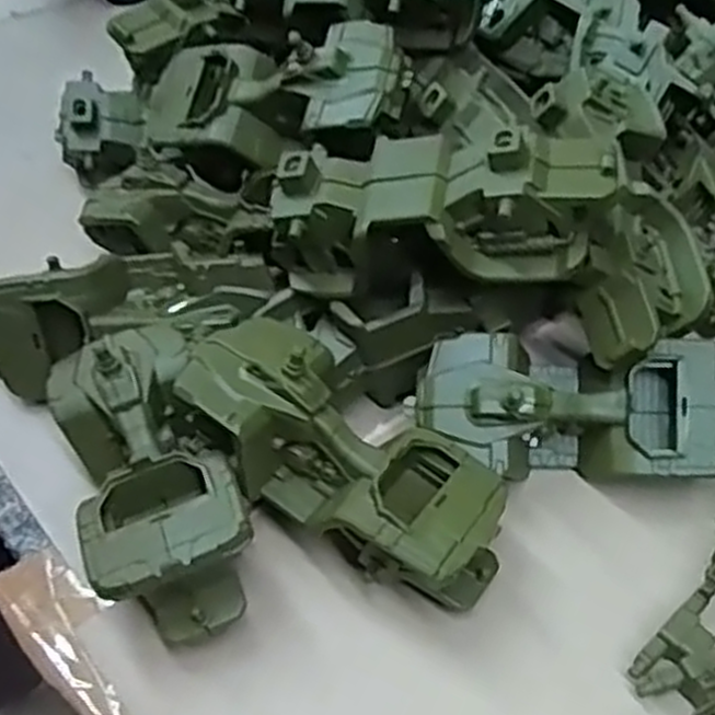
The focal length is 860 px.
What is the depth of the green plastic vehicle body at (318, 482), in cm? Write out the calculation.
Endpoints: (193, 351), (494, 575)
Real size ≈ 19.3 cm
Size in pixels = √((494 - 193)² + (575 - 351)²) = 375 px
Distance from the camera = focal length × real size / size in pixels = 860 × 19.3 / 375 = 44.3 cm
